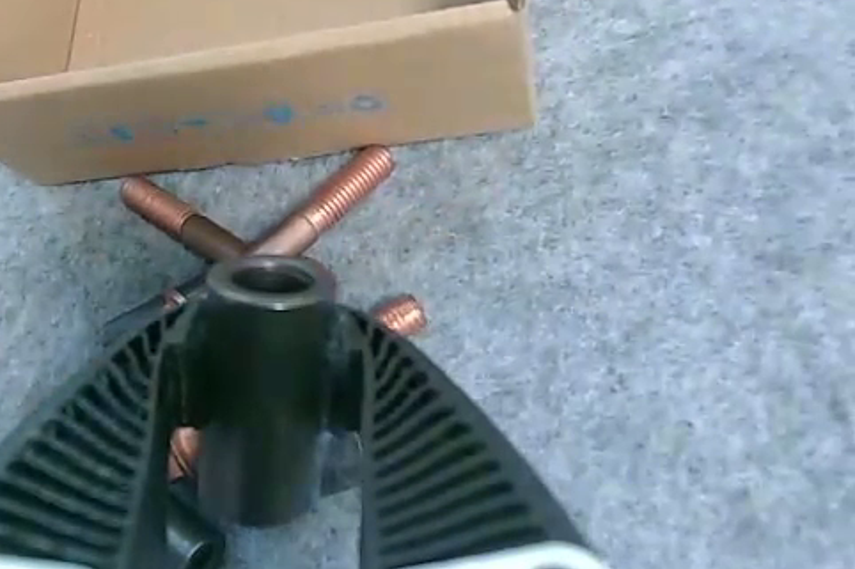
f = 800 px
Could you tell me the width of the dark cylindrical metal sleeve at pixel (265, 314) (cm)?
1.8 cm

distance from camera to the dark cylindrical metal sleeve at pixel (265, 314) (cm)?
11.0 cm

